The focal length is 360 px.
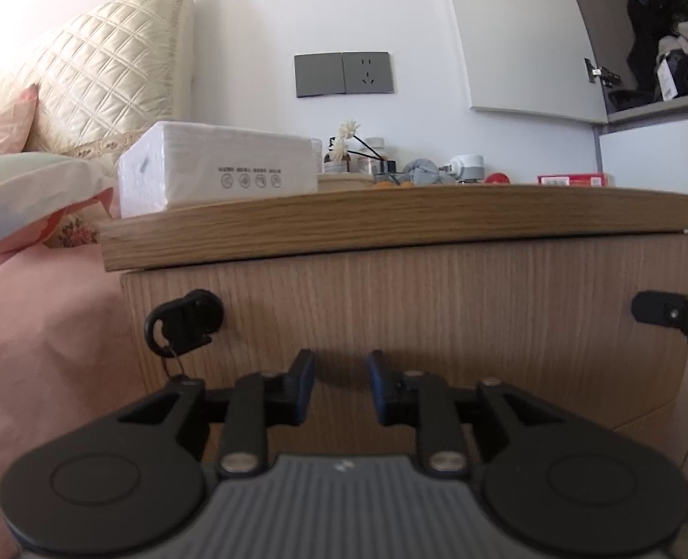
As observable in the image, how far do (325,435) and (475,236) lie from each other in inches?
5.02

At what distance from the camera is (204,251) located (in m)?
0.150

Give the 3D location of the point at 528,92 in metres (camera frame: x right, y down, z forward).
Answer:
(0.359, -0.364, 0.551)

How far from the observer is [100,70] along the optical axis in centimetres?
39.2

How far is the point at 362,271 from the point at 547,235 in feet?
0.310

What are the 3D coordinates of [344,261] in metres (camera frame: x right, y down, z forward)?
(0.000, -0.008, 0.160)

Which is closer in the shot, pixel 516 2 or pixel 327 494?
pixel 327 494

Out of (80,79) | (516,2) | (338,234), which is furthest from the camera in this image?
(516,2)

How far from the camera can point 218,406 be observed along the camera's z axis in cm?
9.2

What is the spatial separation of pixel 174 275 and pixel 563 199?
0.195 metres

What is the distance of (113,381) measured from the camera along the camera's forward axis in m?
0.231

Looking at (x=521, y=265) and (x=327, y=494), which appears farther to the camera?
(x=521, y=265)

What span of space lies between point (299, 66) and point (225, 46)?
15.2 centimetres

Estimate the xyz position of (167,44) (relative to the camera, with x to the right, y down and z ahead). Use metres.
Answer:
(-0.288, -0.380, 0.425)

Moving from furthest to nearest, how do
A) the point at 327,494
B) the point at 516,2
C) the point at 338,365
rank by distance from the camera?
the point at 516,2
the point at 338,365
the point at 327,494

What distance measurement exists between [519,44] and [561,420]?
0.747 m

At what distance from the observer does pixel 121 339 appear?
256mm

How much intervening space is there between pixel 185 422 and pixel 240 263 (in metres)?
0.095

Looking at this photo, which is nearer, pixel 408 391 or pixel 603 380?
pixel 408 391

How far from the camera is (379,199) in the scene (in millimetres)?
146

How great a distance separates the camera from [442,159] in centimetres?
59.4

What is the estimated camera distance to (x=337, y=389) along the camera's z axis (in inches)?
6.81

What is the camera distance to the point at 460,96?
0.570 metres
